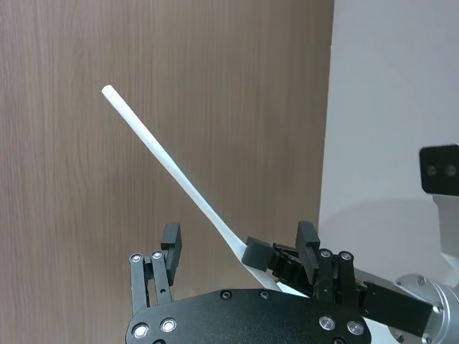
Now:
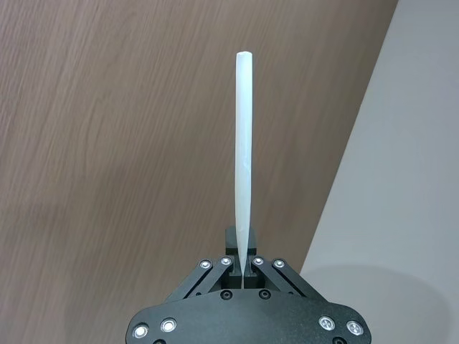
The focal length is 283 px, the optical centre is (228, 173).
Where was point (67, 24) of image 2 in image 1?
[34, 81]
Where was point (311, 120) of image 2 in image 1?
[280, 83]
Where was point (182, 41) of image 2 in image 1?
[131, 60]
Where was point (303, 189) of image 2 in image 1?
[294, 148]
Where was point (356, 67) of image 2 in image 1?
[312, 18]
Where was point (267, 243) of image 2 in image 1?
[274, 205]
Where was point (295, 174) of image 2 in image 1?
[280, 137]
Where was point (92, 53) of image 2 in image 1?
[61, 96]
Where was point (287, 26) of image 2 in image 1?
[224, 9]
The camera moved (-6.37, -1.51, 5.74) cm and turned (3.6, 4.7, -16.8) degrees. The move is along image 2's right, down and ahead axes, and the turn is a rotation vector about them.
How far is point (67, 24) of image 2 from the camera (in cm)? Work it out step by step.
In image 1: (34, 81)
Lens distortion: small
With the camera's turn undone = (34, 81) rotated by (-3.6, -4.7, 16.8) degrees = (38, 39)
Parallax in x = 38 - 67 = -29 px
Pixels from centre = 38 - 228 = -190 px
Depth = (focal length · move right - pixels from centre · move ahead) / parallax = (283 · (-6.37) - (-190) · 5.74) / (-29) = (-1802.71 - (-1090.6)) / (-29) = -712.11 / (-29) = 24.6 cm
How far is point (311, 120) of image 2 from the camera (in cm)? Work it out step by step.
In image 1: (280, 83)
Lens distortion: small
With the camera's turn undone = (280, 83) rotated by (-3.6, -4.7, 16.8) degrees = (276, 118)
Parallax in x = 276 - 311 = -35 px
Pixels from centre = 276 - 228 = 48 px
Depth = (focal length · move right - pixels from centre · move ahead) / parallax = (283 · (-6.37) - 48 · 5.74) / (-35) = (-1802.71 - 275.52) / (-35) = -2078.23 / (-35) = 59.4 cm
